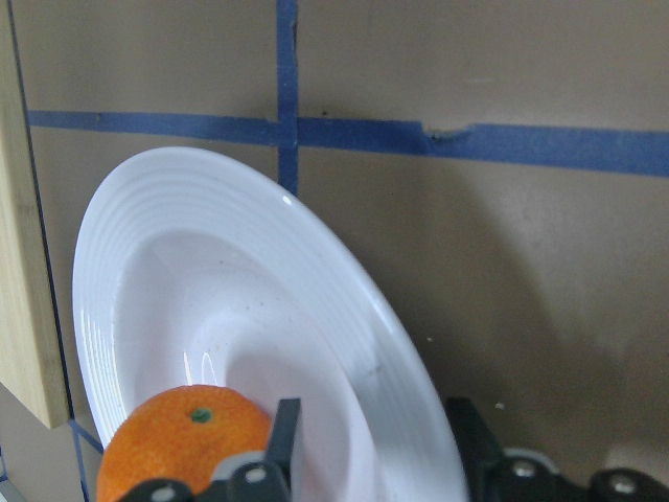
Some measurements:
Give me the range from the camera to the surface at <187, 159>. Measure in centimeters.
15.6 cm
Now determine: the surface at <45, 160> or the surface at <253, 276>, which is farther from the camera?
The surface at <45, 160>
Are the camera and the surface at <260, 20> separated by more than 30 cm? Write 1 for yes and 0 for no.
0
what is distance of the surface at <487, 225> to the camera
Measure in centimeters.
13.3 cm
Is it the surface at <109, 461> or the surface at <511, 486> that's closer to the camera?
The surface at <511, 486>
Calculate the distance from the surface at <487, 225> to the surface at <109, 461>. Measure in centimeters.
15.2 cm
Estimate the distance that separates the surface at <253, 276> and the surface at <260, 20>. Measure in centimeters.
9.1 cm
